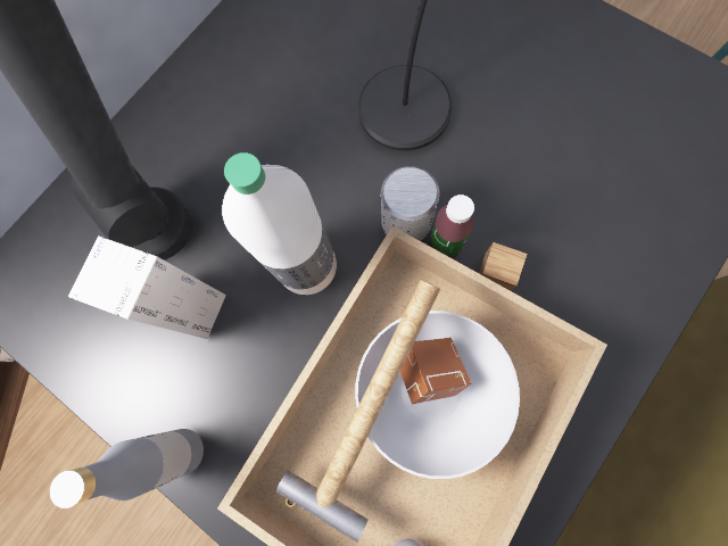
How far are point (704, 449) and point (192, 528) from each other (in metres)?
1.181

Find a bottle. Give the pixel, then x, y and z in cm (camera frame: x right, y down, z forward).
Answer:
(453, 226), at (10.7, -5.5, 55.4)

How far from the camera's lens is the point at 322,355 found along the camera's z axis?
22.78 inches

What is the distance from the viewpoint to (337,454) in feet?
1.758

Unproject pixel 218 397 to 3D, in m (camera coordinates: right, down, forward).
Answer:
(-0.200, 0.172, 0.641)

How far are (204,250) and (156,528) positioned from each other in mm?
933

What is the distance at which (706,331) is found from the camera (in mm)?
1074

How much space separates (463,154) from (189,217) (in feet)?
1.390

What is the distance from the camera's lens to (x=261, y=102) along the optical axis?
746mm

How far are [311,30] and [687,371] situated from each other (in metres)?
1.062

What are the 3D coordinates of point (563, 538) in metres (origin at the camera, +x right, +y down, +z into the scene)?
(0.456, 0.606, 1.059)

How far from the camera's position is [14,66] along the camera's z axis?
36.9 cm

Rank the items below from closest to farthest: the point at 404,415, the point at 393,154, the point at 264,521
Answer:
1. the point at 264,521
2. the point at 404,415
3. the point at 393,154

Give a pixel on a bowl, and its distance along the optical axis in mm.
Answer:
(451,421), 610 mm

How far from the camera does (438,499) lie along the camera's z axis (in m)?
0.594

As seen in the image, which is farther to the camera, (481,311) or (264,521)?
(481,311)

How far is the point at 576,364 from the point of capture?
1.936 feet

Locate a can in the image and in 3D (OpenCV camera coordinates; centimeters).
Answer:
(408,201), at (5.6, -8.8, 57.7)

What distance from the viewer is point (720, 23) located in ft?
4.894

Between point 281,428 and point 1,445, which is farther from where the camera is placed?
point 1,445
